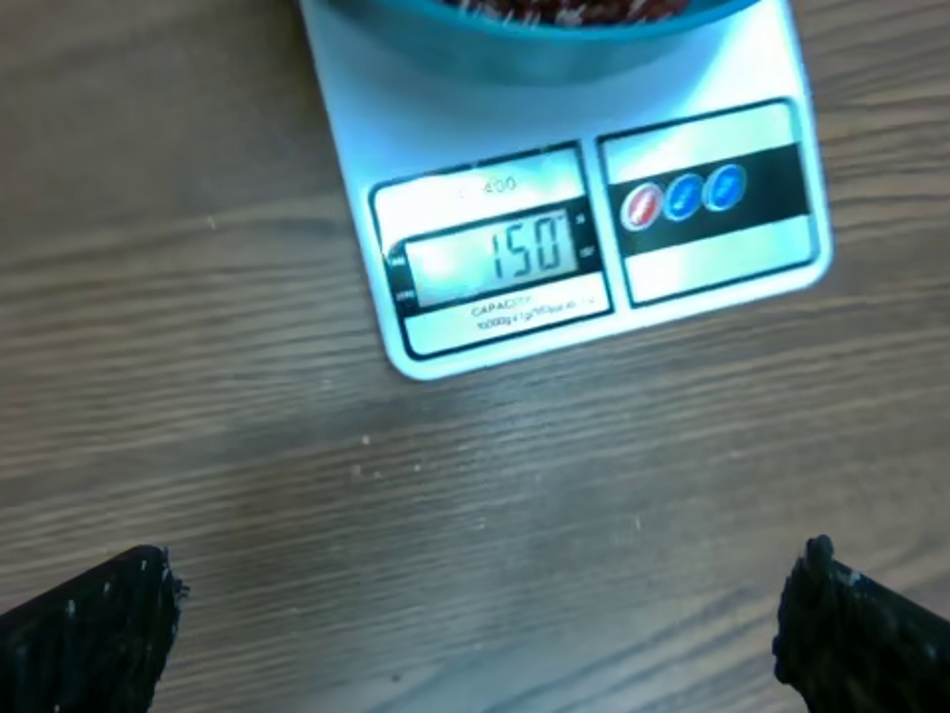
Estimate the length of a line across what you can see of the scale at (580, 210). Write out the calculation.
True size ≈ 15.3 cm
Opposite edges: (349, 195), (806, 81)
Size in the image = √((806 − 349)² + (195 − 81)²) = 471 px
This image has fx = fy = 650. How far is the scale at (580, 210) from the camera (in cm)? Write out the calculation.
Distance = focal length × true size / size in the image = 650 × 15.3 / 471 = 21.1 cm
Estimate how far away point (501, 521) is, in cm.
21.9
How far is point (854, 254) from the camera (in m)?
0.23
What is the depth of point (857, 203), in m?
0.23
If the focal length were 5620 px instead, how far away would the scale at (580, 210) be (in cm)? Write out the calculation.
Distance = focal length × true size / size in the image = 5620 × 15.3 / 471 = 182.6 cm
